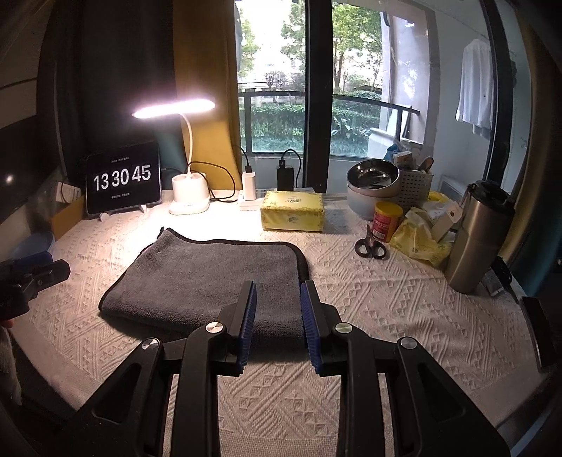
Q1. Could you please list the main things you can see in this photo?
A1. There is a lamp, a digital clock, a grey towel, a yellow pack, scissors, a metal bowl, a basket, a red and yellow container, a tall flask and gripper jaws.

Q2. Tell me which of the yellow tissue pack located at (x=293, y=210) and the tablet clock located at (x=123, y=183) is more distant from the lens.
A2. tablet clock

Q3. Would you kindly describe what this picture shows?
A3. Black gripper jaws reach over a cloth-covered table by a window, with household items arranged along the back and greenery outside.

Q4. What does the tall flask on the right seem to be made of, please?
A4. Metal, with a dark lid

